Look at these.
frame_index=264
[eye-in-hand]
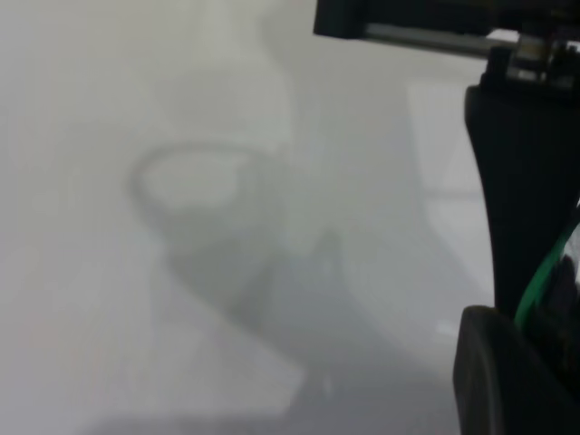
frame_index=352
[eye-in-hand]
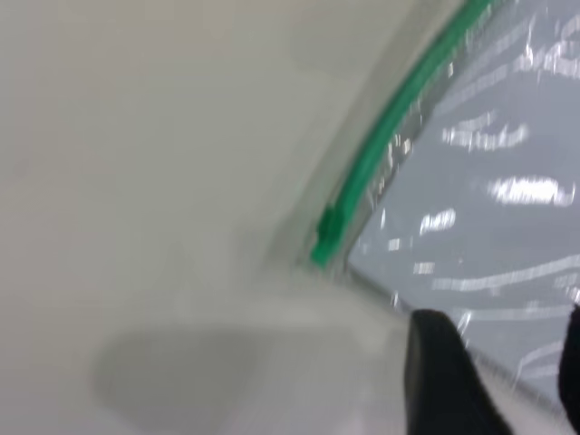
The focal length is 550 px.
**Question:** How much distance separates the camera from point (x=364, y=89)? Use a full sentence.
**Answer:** From the viewpoint of this photo, point (x=364, y=89) is 9.6 inches away.

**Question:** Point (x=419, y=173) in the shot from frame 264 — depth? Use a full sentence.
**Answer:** Relative to the camera, point (x=419, y=173) in the shot from frame 264 sits at a depth of 11.2 inches.

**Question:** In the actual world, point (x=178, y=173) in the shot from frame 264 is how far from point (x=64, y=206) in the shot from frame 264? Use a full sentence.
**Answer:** A straight line from point (x=178, y=173) in the shot from frame 264 to point (x=64, y=206) in the shot from frame 264 would be 2.0 inches long.

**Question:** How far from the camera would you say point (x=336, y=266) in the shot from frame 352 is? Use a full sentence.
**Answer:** The camera is separated from point (x=336, y=266) in the shot from frame 352 by 9.0 inches.

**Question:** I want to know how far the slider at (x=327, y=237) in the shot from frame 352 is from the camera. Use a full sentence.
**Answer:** Judging by eye, the slider at (x=327, y=237) in the shot from frame 352 is 9.0 inches from the camera.

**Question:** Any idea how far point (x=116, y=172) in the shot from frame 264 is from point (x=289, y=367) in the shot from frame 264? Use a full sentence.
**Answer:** The segment joining point (x=116, y=172) in the shot from frame 264 and point (x=289, y=367) in the shot from frame 264 has a length of 4.7 inches.

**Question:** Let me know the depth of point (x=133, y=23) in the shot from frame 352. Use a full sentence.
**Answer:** Looking through the camera, point (x=133, y=23) in the shot from frame 352 is about 9.1 inches away.

